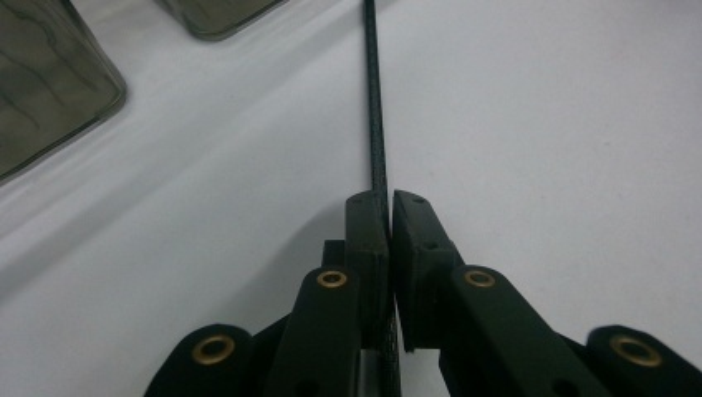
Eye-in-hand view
1. Tell me how far into the scene the thin black stick at 375,124 sits, measured from the camera. Measure in inches.
5.1
2. How far is the thin black stick at 375,124 from pixel 76,154? Measure in inches.
3.9
3. Estimate the depth separation of pixel 641,162 relative to pixel 76,154. Measure in inches.
0.9
